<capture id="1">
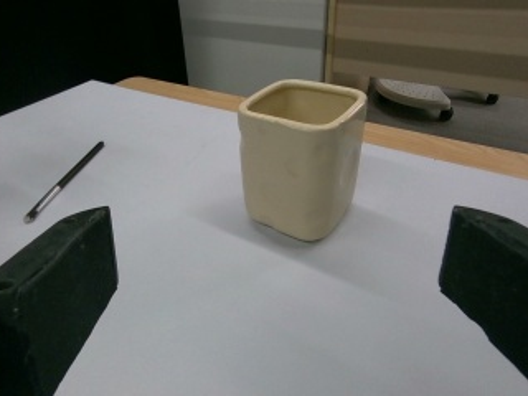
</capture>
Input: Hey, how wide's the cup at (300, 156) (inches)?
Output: Approximately 3.8 inches
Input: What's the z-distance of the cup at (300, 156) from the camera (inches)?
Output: Approximately 9.6 inches
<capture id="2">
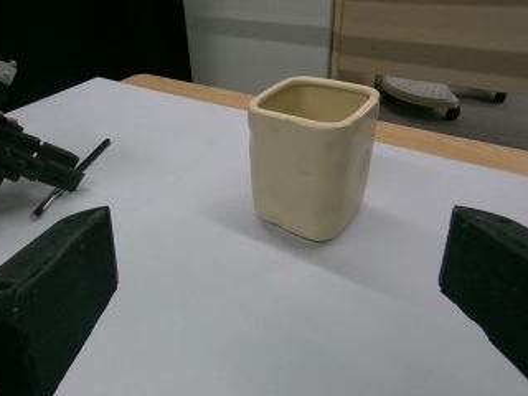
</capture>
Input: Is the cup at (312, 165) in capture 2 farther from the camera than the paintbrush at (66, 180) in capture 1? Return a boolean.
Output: False
